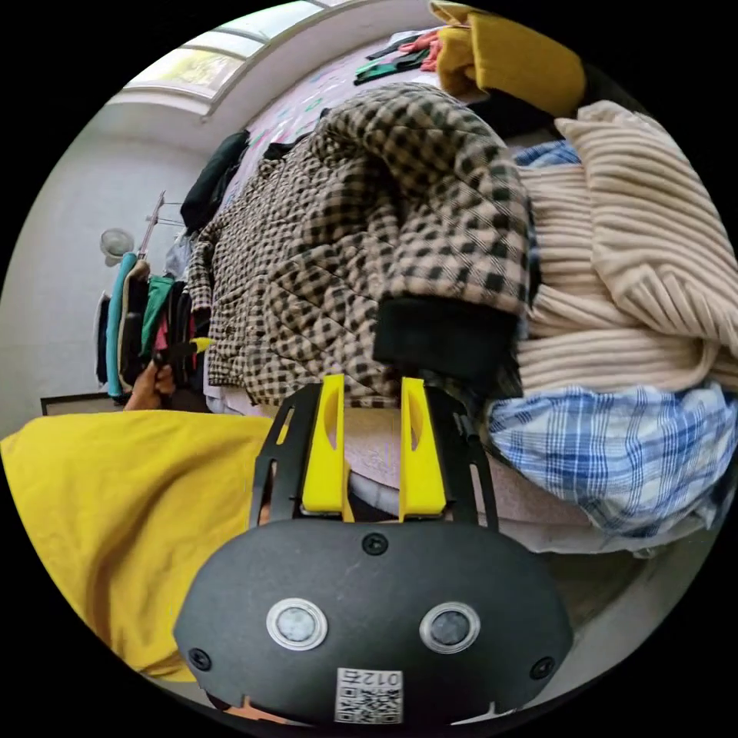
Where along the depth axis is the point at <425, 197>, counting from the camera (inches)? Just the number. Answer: 7.2
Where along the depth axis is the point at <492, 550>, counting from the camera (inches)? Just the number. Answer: 1.5
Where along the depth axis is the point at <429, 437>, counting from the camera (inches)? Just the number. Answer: 3.1
